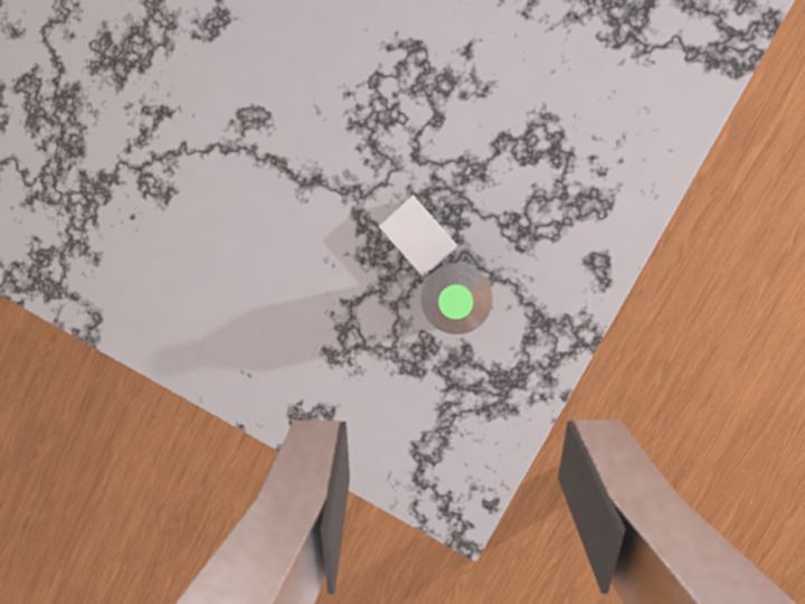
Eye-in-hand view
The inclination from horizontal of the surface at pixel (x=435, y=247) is 0°.
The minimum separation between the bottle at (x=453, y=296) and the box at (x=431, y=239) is 0.7 cm.
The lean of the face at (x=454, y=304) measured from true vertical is 90°.
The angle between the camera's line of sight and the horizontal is 82°.
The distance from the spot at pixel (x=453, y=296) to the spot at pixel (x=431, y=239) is 13.1 cm.
